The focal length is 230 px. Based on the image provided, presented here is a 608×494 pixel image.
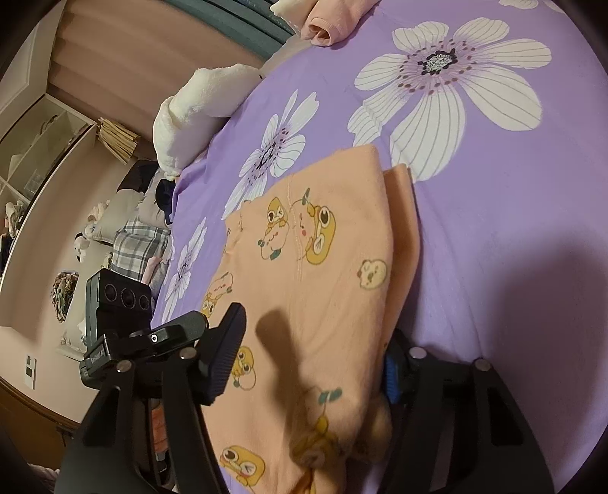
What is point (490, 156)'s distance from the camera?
0.085m

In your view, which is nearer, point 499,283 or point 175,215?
point 499,283

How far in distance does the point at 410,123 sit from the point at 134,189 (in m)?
1.645

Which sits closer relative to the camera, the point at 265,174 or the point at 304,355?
the point at 304,355

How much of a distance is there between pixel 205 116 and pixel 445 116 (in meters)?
0.562

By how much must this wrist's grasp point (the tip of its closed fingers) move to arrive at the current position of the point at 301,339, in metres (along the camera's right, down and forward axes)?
(-0.003, 0.005, -0.026)

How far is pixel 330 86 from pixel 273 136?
14.1 centimetres

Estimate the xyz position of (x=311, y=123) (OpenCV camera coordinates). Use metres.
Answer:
(0.008, -0.166, 0.277)

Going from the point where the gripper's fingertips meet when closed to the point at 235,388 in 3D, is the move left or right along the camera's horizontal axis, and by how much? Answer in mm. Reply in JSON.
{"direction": "left", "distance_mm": 44}

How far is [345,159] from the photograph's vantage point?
0.119 m

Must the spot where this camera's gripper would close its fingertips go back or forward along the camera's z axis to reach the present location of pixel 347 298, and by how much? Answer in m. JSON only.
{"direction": "back", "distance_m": 0.037}

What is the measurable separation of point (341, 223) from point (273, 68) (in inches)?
28.56

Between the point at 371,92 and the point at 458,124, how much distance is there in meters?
0.125

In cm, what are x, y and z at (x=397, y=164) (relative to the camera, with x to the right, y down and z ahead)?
(5.8, -5.4, 13.3)

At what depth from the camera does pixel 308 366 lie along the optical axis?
0.091 m

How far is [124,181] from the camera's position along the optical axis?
1.257 metres

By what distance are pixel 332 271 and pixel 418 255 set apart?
0.134 ft

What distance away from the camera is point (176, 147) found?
1.742ft

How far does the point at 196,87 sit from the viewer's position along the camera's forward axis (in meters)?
0.392

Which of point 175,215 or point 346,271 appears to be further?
point 175,215

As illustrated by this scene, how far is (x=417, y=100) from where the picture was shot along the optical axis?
5.53 inches

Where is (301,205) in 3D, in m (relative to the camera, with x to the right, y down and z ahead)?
(-0.002, -0.027, 0.144)

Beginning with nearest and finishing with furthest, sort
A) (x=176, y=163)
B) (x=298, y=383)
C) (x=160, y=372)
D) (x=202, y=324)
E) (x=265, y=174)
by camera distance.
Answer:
(x=160, y=372) < (x=298, y=383) < (x=202, y=324) < (x=265, y=174) < (x=176, y=163)

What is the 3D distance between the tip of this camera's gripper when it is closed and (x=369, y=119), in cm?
16.9

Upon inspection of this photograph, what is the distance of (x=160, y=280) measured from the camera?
2.234 feet

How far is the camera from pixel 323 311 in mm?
100

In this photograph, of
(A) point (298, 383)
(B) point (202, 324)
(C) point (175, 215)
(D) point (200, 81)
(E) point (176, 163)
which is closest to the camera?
(A) point (298, 383)
